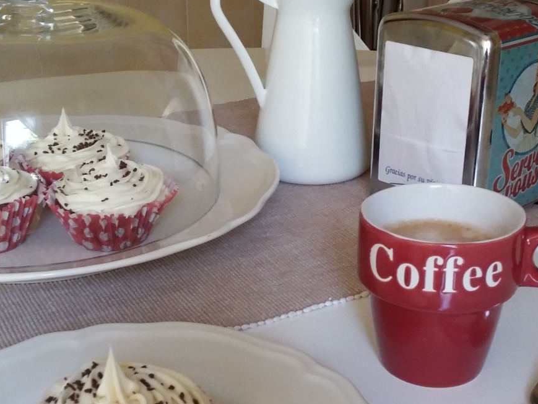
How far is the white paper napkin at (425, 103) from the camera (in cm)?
68.1
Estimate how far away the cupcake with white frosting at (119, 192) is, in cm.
66.1
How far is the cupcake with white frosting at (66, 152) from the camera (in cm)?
77.0
